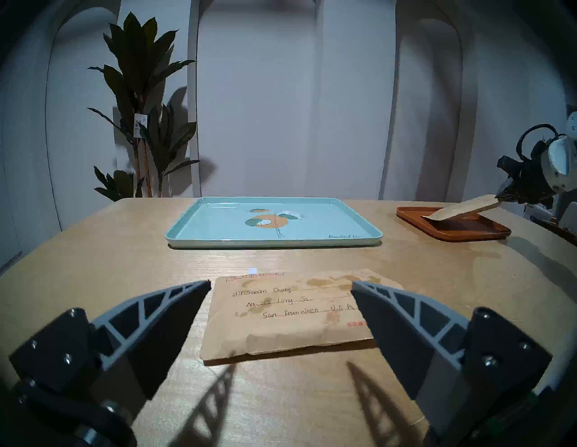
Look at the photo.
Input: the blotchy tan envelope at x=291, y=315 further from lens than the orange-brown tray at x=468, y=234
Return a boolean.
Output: false
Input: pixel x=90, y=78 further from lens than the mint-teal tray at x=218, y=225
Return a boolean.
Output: true
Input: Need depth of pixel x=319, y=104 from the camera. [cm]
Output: 133.7
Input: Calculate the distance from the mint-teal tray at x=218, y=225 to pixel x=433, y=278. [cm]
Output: 34.1
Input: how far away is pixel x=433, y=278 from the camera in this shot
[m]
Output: 0.260
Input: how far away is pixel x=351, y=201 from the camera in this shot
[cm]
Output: 60.3
